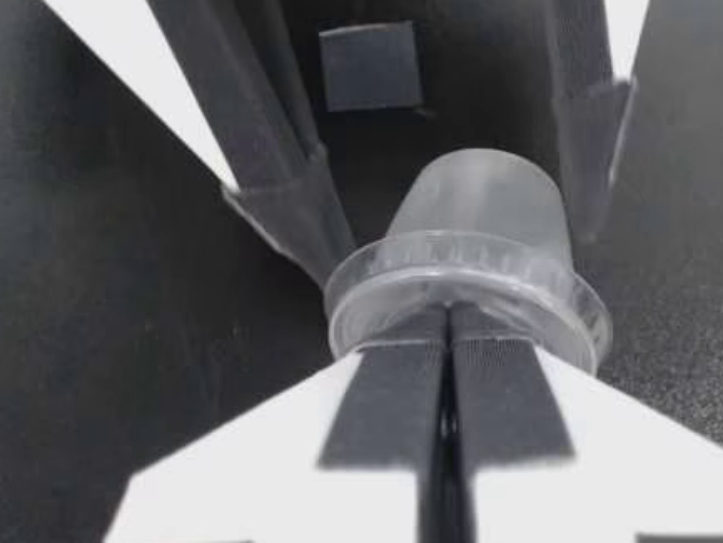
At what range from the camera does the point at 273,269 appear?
0.617 feet

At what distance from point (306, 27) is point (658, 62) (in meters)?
0.067

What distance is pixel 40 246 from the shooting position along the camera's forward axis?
0.189 m

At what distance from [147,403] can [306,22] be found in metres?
0.076

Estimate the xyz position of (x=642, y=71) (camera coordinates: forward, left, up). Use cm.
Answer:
(20.0, -5.3, 3.8)

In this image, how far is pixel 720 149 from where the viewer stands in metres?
0.195

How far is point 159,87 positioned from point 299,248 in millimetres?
32

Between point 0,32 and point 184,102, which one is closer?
point 184,102

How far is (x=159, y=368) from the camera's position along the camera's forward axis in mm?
183

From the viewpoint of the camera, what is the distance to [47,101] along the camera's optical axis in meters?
0.197

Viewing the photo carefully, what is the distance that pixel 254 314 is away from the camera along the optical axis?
186mm

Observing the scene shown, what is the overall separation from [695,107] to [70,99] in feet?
0.378

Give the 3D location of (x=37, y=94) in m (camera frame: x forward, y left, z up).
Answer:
(0.197, 0.058, 0.032)

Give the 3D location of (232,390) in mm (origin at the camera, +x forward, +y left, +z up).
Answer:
(182, 22, -20)

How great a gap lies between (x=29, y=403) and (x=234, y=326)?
35 mm

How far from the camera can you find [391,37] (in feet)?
0.659

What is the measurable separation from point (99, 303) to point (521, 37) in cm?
9.1

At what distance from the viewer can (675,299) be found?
0.187 meters

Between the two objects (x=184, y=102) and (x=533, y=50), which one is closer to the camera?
(x=184, y=102)

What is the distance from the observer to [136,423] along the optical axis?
180mm

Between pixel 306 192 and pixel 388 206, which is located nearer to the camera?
pixel 306 192
